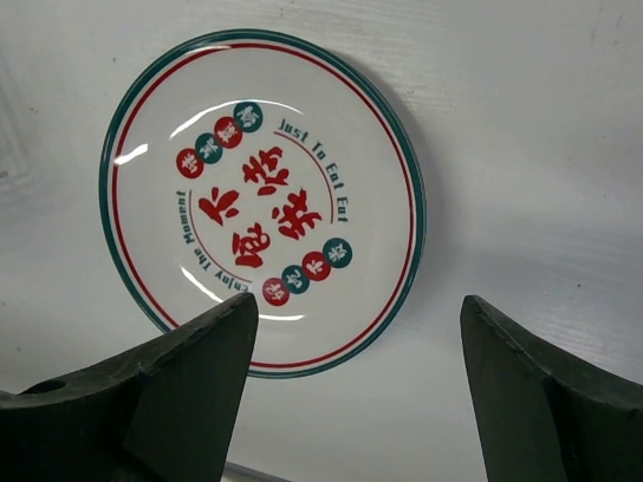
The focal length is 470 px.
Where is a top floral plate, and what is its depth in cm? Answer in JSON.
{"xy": [260, 171], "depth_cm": 28.0}
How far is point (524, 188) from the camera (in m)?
0.256
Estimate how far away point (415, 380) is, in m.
0.297
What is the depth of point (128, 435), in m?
0.075
